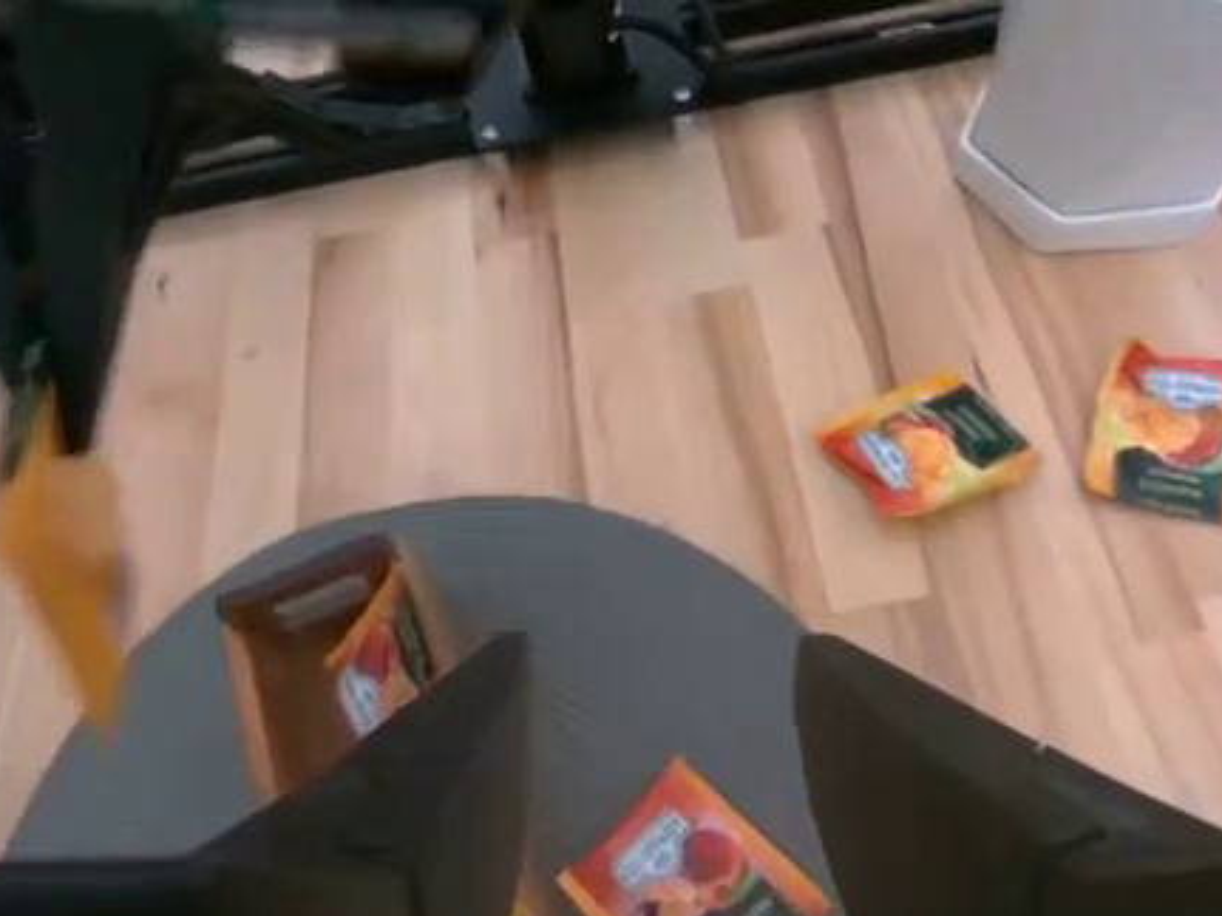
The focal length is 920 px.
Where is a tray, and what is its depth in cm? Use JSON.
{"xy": [299, 693], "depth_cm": 37.9}
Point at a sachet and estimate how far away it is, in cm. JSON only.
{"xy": [693, 894], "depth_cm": 32.7}
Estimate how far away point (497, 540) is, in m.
0.411
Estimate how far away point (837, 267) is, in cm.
45.5
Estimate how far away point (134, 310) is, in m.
0.514
